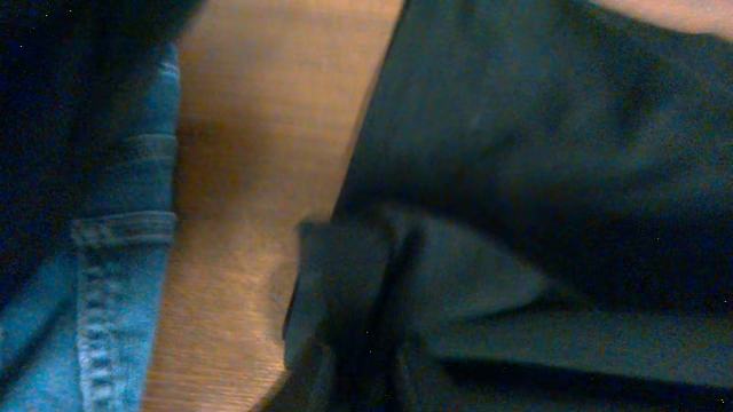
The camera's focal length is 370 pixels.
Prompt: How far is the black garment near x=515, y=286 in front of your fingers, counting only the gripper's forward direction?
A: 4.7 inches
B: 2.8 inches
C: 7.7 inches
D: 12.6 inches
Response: B

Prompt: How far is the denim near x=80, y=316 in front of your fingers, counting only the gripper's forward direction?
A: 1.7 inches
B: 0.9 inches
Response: A

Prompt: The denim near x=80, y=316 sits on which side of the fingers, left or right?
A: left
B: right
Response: A

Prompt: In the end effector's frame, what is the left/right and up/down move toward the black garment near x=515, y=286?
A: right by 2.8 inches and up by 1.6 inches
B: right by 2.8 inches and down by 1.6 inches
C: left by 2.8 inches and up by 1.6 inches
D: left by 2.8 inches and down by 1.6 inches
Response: B

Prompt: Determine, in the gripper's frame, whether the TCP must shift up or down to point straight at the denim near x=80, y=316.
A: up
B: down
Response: B

